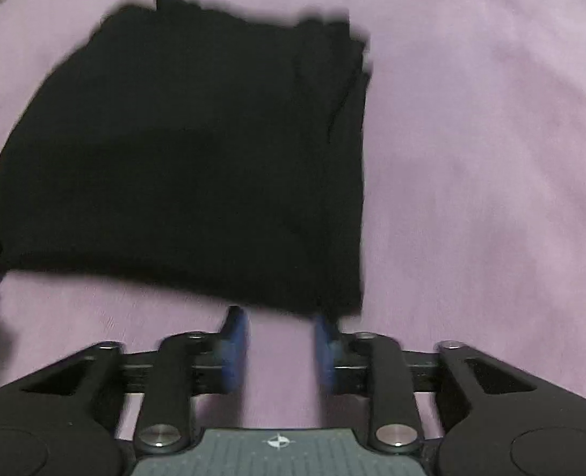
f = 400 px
### So how far away from us is point (x=555, y=341) in this picture (cm)? Just the number.
15.1

### Which is nearest the camera out of point (x=241, y=130) and point (x=373, y=75)?
point (x=241, y=130)

### Estimate the distance between the camera and point (x=280, y=27). (Unit: cm) Just the number.
28.3

### Estimate depth: point (x=483, y=238). (Unit: cm) Just the number.
18.5

### Based on this photo, what's the distance between point (x=469, y=64) and point (x=315, y=239) (cm)? Just the number.
22.6

